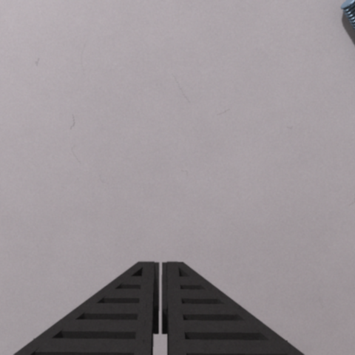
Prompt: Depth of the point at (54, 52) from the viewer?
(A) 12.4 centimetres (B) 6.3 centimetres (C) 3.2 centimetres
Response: A

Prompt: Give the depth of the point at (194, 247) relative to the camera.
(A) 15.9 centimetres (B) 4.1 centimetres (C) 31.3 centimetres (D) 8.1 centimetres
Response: A

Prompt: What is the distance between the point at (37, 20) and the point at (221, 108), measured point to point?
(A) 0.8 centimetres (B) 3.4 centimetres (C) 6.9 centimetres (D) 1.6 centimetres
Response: C

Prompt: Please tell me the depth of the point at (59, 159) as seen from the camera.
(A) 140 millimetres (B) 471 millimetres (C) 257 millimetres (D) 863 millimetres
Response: A

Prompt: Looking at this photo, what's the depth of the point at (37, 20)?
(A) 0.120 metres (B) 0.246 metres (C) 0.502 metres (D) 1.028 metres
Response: A

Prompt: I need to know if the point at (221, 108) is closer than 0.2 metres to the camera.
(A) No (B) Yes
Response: B

